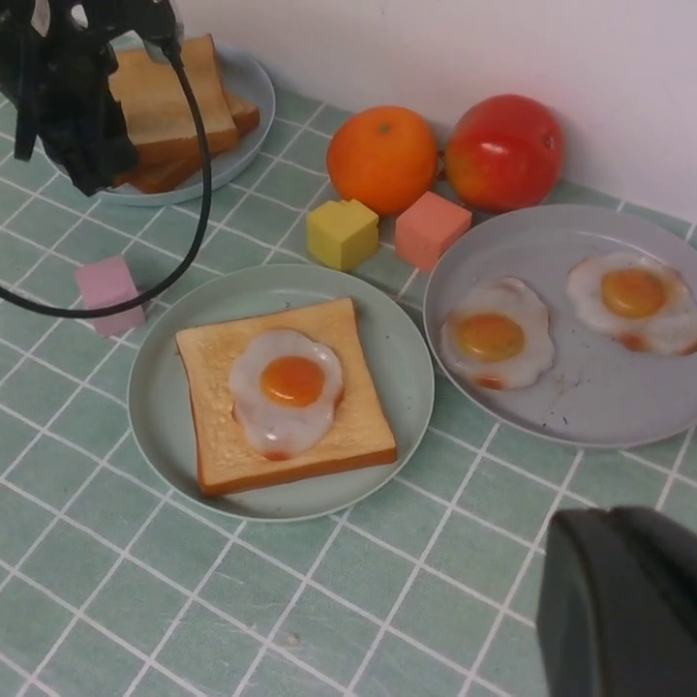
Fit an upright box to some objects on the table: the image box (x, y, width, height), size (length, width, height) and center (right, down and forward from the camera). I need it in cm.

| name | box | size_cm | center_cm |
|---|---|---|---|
| gray plate | [127, 264, 308, 258] | [18.5, 17.8, 1.9] | [-4.3, 2.4, 54.9] |
| pink cube | [395, 192, 77, 80] | [3.9, 3.8, 4.0] | [5.7, -7.2, 60.3] |
| yellow cube | [306, 200, 73, 72] | [3.9, 3.8, 4.1] | [-0.5, -7.3, 60.7] |
| orange fruit | [325, 106, 114, 110] | [6.6, 6.5, 6.7] | [2.4, -11.7, 62.2] |

